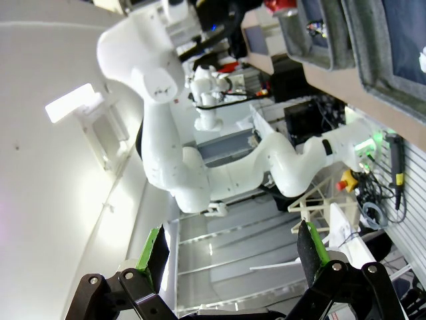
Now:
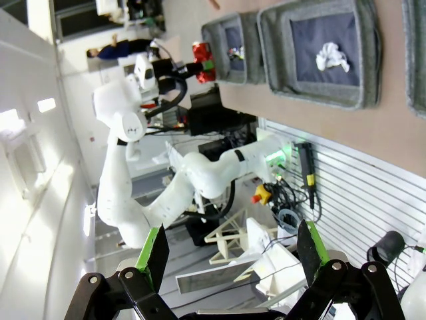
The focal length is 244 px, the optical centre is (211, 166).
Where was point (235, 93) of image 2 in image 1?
[320, 73]
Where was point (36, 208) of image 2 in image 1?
[119, 176]
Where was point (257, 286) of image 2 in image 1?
hidden
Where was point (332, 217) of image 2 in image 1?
[415, 222]
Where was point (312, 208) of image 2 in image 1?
[397, 208]
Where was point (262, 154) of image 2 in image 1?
[351, 143]
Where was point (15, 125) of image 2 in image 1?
[91, 99]
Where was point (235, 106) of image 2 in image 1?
[321, 85]
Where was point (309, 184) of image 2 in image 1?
[398, 183]
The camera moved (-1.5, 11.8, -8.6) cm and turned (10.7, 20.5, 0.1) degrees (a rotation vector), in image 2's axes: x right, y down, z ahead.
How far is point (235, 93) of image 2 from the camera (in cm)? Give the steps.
Match in image 1: (320, 73)
Lens distortion: too large to triangulate
Estimated depth ≈ 92.3 cm
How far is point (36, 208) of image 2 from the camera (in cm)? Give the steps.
Match in image 1: (119, 176)
Lens distortion: too large to triangulate
Estimated depth ≈ 229.7 cm
